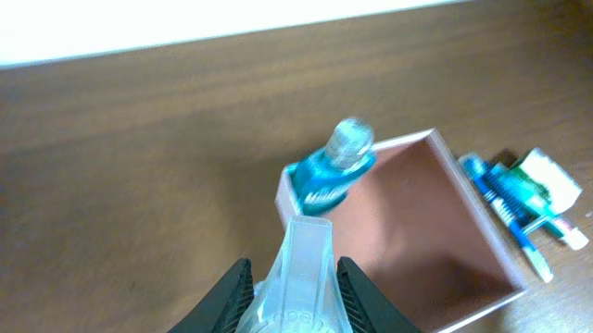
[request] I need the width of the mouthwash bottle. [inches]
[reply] 1.9 inches
